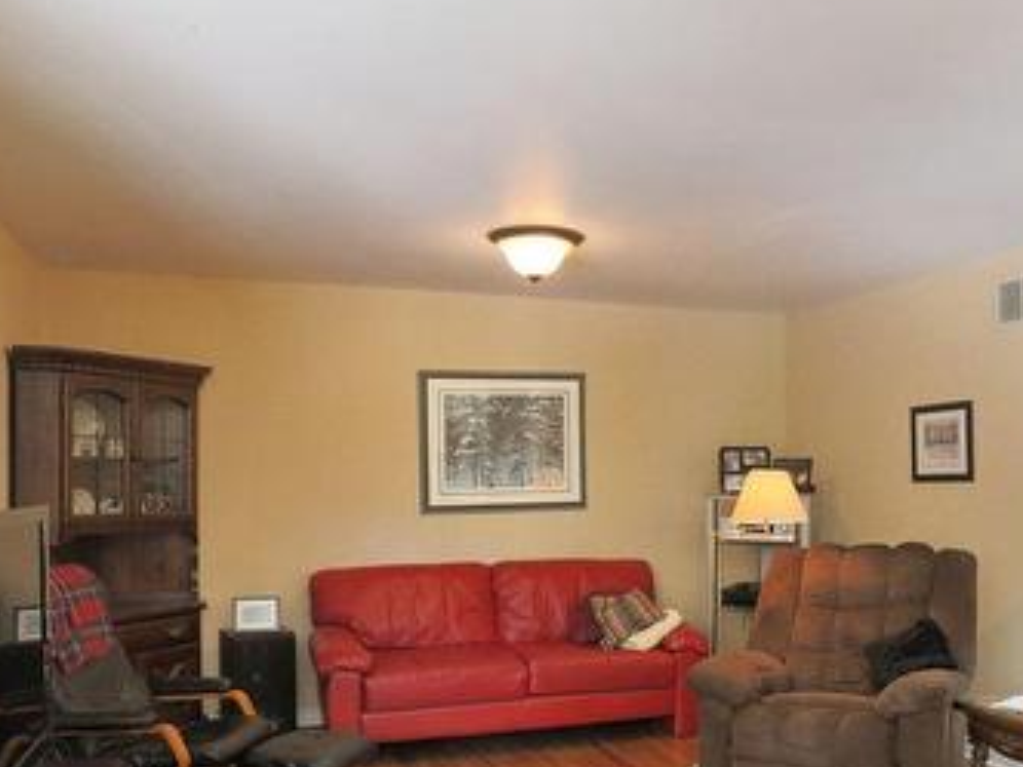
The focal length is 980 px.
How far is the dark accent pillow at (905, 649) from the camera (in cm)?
393.8
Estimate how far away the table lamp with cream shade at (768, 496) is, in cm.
482.8
